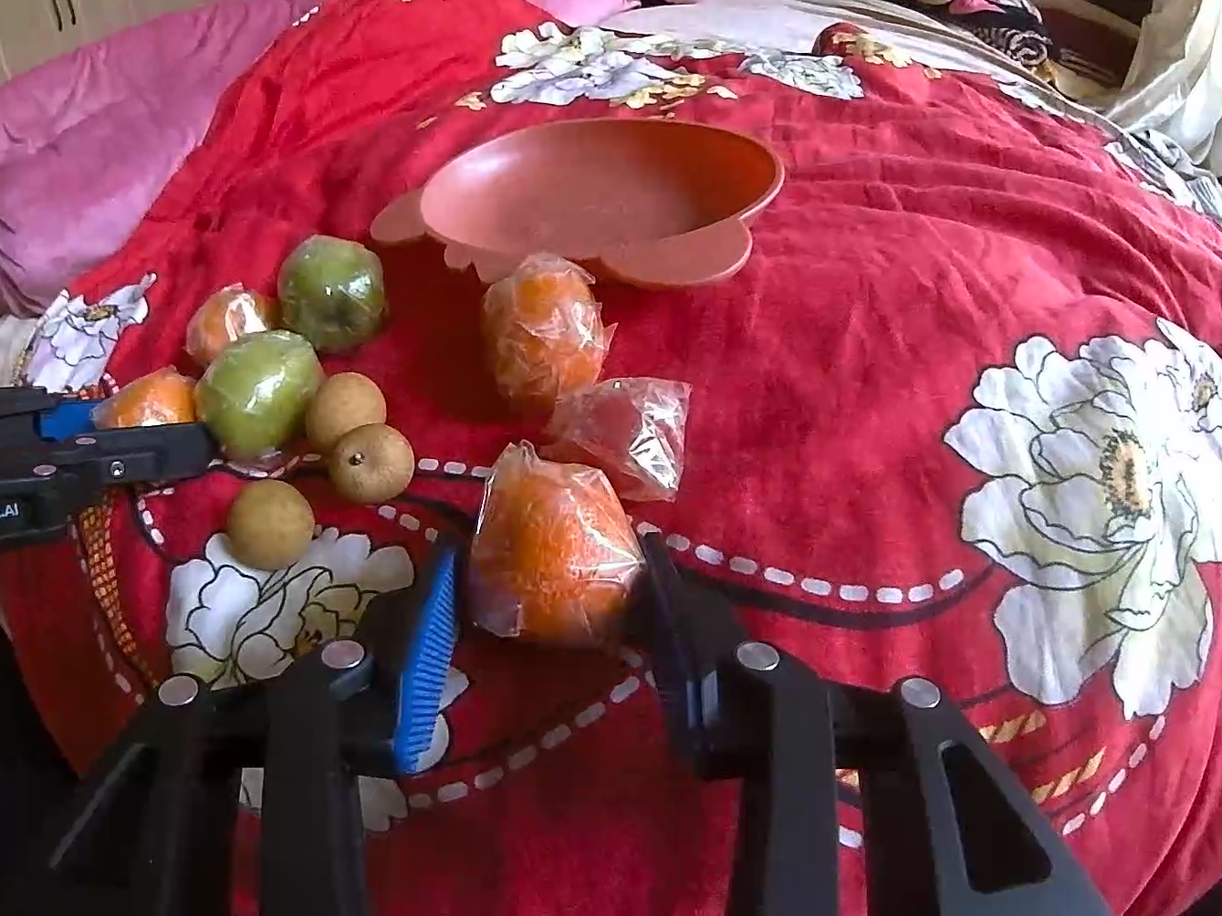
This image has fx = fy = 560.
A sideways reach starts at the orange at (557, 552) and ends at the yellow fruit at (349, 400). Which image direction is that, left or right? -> Left
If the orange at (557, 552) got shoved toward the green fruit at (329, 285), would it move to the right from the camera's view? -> No
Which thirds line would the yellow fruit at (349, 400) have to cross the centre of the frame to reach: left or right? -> Right
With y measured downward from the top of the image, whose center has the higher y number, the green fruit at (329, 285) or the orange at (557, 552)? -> The orange
